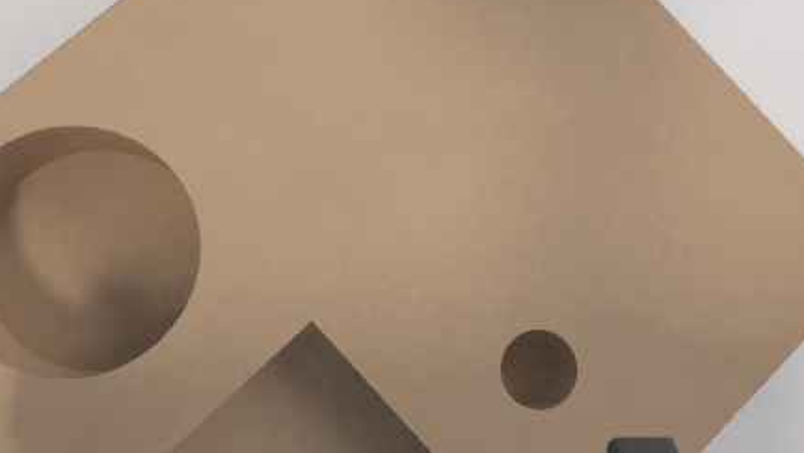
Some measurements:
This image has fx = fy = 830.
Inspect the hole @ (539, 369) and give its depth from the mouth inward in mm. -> 8
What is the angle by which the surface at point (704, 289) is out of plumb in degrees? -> 90
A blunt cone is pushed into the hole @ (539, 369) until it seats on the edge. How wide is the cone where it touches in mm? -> 11
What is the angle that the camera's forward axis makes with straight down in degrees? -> 10
